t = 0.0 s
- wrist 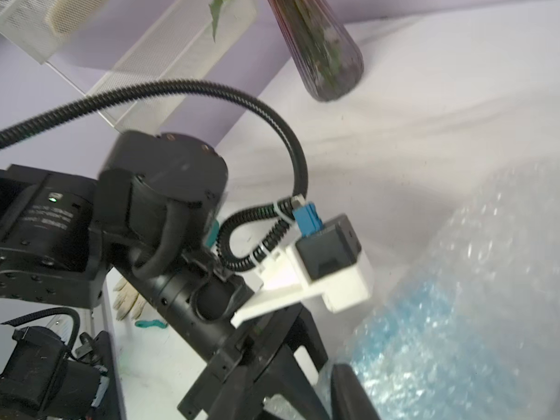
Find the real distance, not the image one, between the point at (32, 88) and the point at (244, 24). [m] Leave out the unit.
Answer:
0.382
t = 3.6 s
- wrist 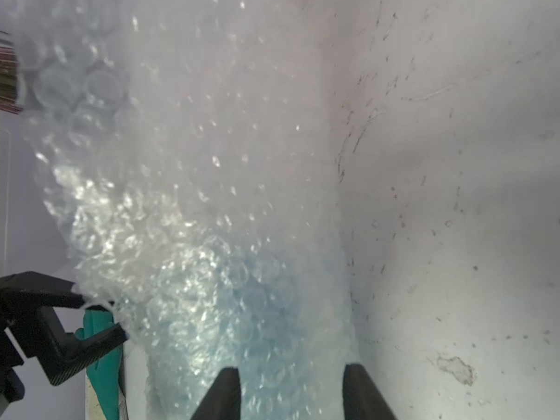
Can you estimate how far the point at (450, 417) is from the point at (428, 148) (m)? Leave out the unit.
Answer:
0.107
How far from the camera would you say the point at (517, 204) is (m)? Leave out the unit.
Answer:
0.114
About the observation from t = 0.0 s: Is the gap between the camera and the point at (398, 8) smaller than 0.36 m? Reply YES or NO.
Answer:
NO.
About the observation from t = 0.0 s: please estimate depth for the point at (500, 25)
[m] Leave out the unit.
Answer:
0.397
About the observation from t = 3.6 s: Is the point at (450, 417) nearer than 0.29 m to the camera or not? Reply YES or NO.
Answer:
YES.
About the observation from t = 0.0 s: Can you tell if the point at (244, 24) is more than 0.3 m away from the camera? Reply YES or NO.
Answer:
YES.
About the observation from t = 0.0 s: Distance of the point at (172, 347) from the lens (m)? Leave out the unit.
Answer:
0.431
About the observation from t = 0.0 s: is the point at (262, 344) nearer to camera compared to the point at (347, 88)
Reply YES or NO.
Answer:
YES.
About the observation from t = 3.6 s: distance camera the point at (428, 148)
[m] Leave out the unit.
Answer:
0.138
